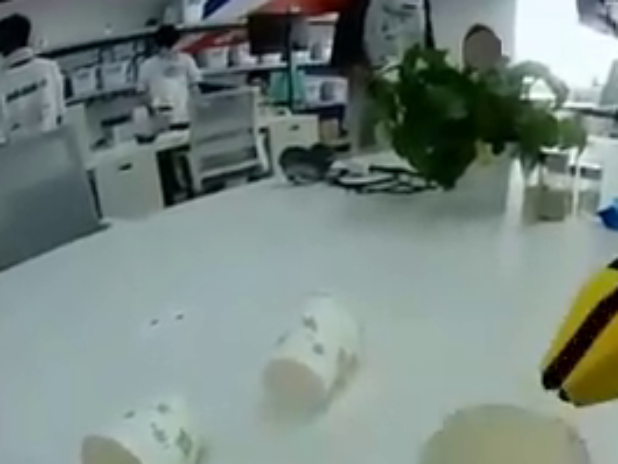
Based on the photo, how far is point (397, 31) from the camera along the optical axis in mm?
1705

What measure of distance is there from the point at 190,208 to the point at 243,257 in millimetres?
420

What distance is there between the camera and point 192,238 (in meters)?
0.902

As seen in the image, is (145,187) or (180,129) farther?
(180,129)

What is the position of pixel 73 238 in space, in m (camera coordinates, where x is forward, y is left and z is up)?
(1.445, 0.758, 0.009)

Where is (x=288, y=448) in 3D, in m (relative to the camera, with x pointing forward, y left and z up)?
(0.350, 0.022, -0.161)

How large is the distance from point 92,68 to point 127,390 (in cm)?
503.4

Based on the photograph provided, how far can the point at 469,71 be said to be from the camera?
2.671 feet

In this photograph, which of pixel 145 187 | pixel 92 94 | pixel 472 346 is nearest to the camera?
pixel 472 346

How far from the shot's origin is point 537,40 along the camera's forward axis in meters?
5.314

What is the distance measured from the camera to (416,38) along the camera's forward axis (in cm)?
173.8

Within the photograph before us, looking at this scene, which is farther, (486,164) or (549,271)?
(486,164)

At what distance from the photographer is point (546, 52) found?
17.154 ft

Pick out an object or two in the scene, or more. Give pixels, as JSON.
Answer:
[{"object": "white table", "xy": [1, 390]}]

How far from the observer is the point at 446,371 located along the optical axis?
412mm

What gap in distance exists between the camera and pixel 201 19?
5.393 metres

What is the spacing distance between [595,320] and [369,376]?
0.306 m

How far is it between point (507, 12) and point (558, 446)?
21.583 feet
